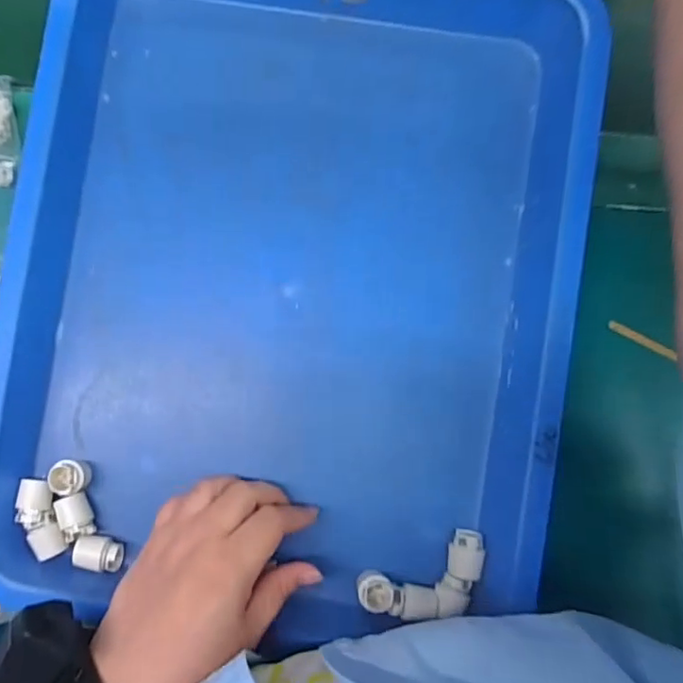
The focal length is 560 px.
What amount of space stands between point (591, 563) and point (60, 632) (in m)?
0.358

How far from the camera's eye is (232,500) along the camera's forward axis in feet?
1.008

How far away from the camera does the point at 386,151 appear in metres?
0.420

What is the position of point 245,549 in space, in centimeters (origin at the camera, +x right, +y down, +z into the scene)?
(-5.2, 11.3, 28.7)

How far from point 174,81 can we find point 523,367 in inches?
11.81

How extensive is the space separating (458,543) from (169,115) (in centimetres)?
34.3

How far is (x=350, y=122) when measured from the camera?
16.55 inches

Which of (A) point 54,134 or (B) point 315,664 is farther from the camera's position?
(A) point 54,134

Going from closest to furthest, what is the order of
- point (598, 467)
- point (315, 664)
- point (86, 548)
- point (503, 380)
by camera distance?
point (315, 664) < point (86, 548) < point (503, 380) < point (598, 467)

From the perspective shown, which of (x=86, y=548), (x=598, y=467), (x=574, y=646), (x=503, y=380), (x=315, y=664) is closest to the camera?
(x=574, y=646)

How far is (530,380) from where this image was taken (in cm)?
35.1

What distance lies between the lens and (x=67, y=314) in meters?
0.352

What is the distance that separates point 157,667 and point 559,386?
0.270m

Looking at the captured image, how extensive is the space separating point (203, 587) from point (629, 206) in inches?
14.26

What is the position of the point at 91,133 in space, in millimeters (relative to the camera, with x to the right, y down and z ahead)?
(-169, -137, 368)

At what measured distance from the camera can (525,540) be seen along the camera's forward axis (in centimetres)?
33.0

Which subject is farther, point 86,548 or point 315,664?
point 86,548

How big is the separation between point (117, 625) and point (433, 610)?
0.186 m

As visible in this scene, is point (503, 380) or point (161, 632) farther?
point (503, 380)

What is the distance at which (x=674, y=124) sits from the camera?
31.2 centimetres

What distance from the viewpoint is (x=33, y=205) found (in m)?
0.329

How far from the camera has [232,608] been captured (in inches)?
10.68

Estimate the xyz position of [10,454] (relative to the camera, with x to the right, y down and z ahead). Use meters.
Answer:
(-0.205, 0.070, 0.316)
